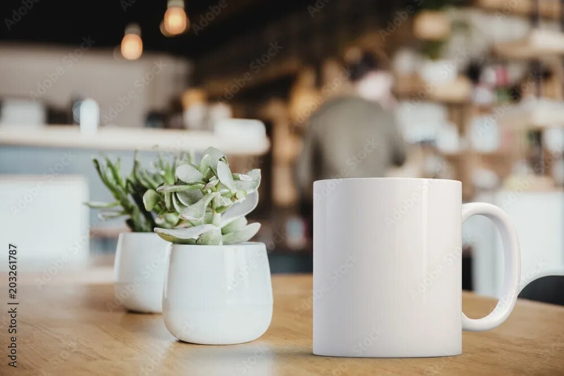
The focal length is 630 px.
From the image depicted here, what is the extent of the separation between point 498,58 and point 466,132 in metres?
0.58

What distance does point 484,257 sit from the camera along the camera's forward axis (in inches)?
125

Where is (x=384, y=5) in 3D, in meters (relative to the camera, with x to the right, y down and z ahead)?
(0.73, -1.30, 4.48)

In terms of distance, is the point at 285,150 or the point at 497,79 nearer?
the point at 497,79

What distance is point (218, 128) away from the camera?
285cm

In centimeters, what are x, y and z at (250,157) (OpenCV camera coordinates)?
(-33, -32, 657)

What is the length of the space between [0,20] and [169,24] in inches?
166

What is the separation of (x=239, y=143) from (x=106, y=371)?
2.37 meters

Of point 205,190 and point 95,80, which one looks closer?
point 205,190

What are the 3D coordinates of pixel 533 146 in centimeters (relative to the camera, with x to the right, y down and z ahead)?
(184, -30, 461)

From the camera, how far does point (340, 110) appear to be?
11.2 feet

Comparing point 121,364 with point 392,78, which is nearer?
point 121,364

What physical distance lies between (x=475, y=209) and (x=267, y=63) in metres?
5.75

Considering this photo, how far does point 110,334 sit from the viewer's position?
0.67 m

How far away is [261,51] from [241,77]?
1.59ft

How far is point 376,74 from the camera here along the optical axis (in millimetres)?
3656

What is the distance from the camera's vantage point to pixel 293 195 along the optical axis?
20.0 feet

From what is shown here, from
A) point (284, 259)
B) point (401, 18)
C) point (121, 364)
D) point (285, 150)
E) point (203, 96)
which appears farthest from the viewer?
point (203, 96)

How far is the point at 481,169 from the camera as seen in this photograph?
489cm

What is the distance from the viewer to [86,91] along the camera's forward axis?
24.1 feet

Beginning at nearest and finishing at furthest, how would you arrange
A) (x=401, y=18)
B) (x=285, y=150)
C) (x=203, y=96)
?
(x=401, y=18), (x=285, y=150), (x=203, y=96)

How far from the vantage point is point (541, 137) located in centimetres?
392

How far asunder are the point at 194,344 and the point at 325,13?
484cm
